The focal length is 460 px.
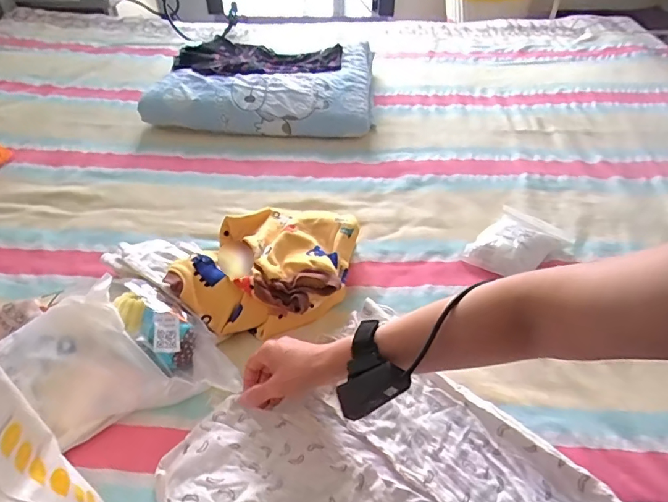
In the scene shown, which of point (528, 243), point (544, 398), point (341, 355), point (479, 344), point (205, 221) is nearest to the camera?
point (479, 344)

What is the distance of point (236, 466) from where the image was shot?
0.496 m

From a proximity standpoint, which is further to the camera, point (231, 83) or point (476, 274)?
point (231, 83)

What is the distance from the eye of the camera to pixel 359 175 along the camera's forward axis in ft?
3.011

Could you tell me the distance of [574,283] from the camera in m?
0.336

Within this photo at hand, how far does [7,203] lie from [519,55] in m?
1.330

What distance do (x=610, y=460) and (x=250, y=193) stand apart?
2.251 feet

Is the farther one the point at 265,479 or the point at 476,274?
the point at 476,274

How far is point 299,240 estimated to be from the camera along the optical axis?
683 mm

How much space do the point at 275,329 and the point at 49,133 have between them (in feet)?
2.580

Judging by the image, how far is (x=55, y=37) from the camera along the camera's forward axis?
140.1 cm

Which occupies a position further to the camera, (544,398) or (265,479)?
(544,398)

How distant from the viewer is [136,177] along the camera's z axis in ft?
2.968

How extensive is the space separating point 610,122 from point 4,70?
1.535 metres

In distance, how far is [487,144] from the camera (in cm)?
101.7

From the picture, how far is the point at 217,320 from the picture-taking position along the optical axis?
618mm

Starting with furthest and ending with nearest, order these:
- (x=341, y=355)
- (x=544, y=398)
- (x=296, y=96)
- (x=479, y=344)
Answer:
(x=296, y=96) > (x=544, y=398) > (x=341, y=355) > (x=479, y=344)

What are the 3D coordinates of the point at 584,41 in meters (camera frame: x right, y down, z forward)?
(0.814, -0.678, 1.493)

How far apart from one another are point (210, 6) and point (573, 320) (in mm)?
2422

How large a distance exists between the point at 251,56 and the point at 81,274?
697 millimetres

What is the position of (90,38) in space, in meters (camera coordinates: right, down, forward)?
(-0.744, -0.648, 1.407)

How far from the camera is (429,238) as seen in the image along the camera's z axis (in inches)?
30.11

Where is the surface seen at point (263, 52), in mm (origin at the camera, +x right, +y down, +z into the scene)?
(-177, -500, 1164)
